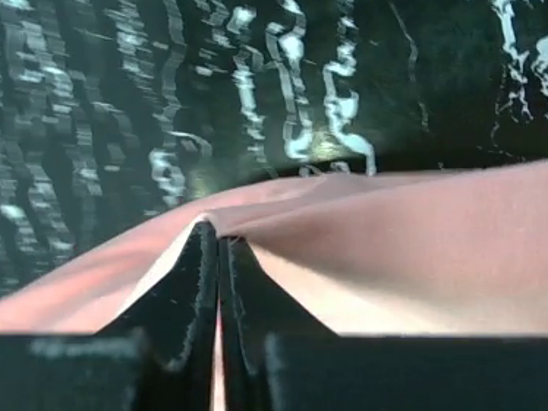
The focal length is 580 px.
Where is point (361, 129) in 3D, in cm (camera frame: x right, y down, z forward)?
(6.1, -5.5, 41.1)

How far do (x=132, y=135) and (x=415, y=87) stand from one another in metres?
0.247

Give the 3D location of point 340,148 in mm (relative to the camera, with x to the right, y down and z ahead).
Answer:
(48, -42, 421)

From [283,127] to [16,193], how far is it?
31.8 centimetres

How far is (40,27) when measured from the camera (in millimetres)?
519

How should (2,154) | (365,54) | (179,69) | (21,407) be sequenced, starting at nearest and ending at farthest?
(21,407), (365,54), (179,69), (2,154)

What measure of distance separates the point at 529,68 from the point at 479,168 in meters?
0.069

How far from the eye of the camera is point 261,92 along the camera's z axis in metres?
0.437

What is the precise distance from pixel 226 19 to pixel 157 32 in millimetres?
67

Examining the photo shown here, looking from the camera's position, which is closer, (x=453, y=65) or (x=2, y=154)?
(x=453, y=65)

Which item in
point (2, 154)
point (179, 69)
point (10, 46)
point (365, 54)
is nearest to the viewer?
point (365, 54)

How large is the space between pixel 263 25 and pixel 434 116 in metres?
0.142

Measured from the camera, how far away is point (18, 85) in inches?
21.59

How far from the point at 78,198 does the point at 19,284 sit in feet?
0.472

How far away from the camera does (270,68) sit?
430 millimetres

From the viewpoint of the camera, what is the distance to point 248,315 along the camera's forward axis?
0.291ft

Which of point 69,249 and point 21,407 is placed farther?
point 69,249

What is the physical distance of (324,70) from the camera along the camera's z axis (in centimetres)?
41.2

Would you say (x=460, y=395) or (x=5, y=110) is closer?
(x=460, y=395)

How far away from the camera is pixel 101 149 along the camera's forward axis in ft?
1.703

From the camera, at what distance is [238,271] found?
0.109 m

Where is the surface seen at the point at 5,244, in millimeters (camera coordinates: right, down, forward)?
(-295, 44, 609)

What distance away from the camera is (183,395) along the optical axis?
0.046 meters
